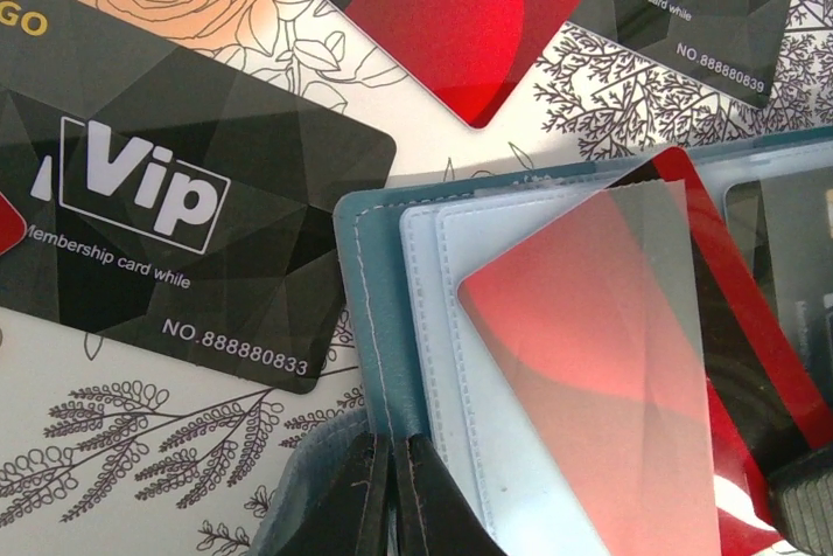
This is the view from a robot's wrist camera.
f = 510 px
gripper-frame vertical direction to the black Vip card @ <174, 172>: up
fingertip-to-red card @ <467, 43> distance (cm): 8.6
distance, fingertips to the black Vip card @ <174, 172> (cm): 6.7
